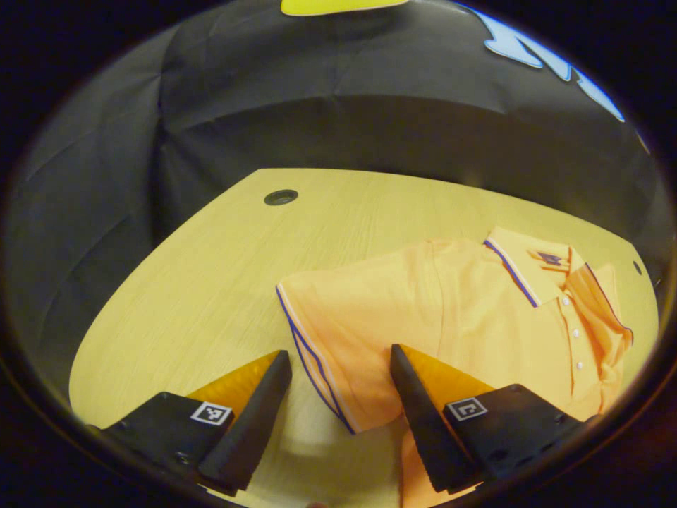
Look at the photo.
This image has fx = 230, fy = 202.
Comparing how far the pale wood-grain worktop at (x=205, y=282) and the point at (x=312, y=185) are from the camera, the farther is the point at (x=312, y=185).
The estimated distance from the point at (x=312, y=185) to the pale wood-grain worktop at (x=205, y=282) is 268 millimetres.
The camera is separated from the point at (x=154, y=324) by 166 millimetres.
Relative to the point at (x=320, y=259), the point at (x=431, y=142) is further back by 105 millimetres.
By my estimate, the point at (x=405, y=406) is 94 millimetres from the camera.
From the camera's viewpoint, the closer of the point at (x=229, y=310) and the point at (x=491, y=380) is the point at (x=491, y=380).
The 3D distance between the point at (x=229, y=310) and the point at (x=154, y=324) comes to 96 millimetres.
